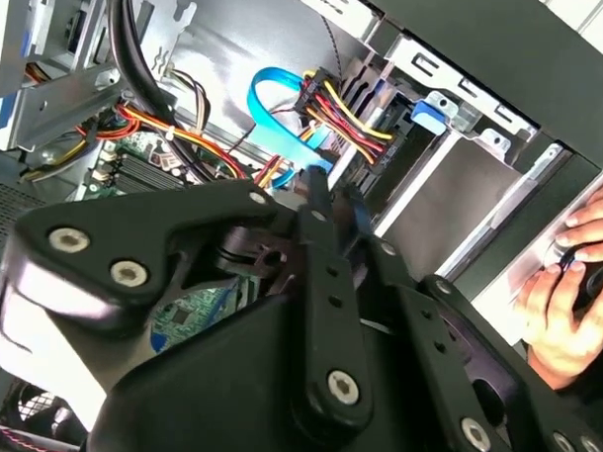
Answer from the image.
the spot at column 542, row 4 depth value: 15.2 cm
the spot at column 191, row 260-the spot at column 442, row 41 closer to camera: the spot at column 191, row 260
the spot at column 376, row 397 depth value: 7.4 cm
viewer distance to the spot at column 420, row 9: 15.1 cm
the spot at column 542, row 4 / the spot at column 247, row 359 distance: 17.3 cm
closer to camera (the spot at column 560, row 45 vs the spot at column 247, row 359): the spot at column 247, row 359
